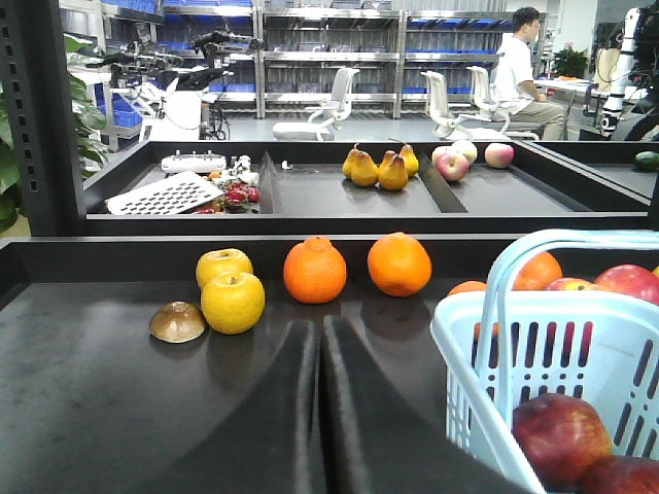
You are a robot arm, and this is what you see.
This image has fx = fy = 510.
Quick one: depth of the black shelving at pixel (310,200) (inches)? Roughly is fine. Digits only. 48
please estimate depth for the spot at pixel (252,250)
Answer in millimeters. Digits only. 792
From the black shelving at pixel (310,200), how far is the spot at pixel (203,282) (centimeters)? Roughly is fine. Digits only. 54
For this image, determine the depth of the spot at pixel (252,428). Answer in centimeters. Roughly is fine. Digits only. 8
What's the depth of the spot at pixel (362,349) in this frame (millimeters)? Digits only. 99
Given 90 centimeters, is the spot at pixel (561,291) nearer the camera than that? Yes.
